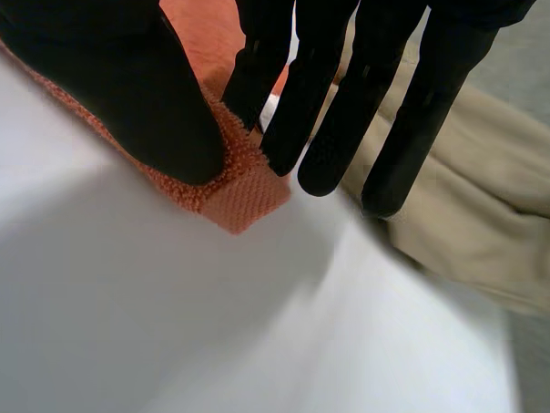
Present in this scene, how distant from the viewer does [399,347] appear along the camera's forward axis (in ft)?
0.562

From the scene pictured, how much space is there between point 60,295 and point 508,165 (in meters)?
0.218

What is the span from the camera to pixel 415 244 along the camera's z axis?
20.0cm

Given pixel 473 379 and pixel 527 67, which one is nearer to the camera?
pixel 473 379

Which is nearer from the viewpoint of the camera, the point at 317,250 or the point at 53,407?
the point at 53,407

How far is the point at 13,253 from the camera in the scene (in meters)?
0.098

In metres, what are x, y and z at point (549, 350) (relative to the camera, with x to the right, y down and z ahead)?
(0.506, 0.265, 0.659)

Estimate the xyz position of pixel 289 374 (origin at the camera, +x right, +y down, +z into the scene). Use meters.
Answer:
(0.005, 0.060, 0.128)

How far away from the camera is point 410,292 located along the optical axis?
0.203m

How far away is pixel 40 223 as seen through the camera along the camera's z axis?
107mm

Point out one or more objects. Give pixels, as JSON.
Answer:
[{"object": "towel", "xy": [244, 186]}]

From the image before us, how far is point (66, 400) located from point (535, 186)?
222 mm

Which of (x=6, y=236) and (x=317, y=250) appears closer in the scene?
(x=6, y=236)

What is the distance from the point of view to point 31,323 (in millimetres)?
92

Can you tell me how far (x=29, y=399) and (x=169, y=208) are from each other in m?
0.073

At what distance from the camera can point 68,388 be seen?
3.50 inches

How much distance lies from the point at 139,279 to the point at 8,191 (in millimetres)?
47

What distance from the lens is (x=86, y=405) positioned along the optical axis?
0.089m
